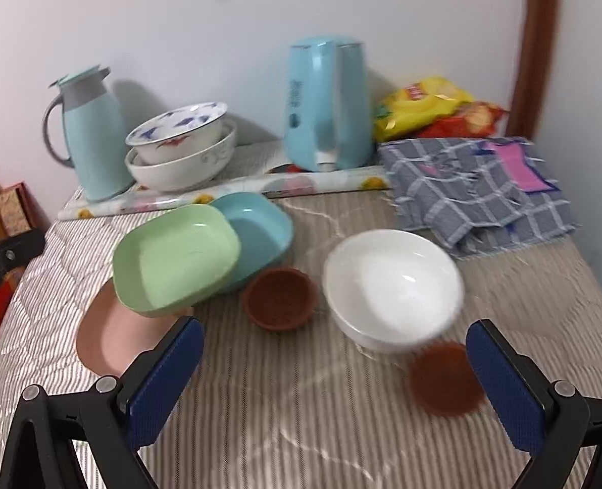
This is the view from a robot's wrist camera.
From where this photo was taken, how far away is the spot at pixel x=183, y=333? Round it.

4 in

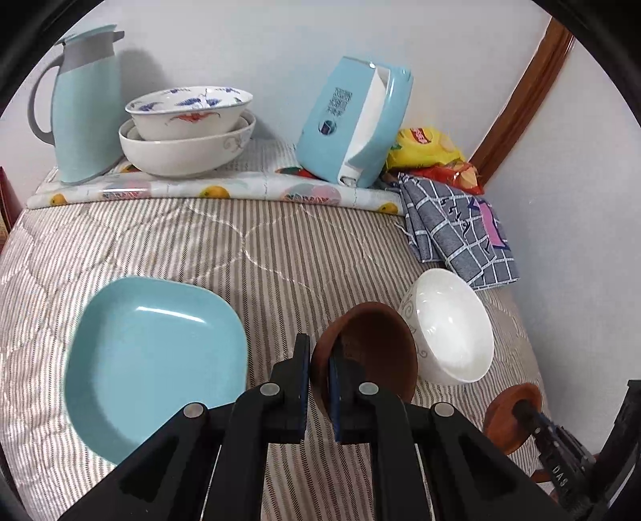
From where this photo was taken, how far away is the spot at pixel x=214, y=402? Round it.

6 in

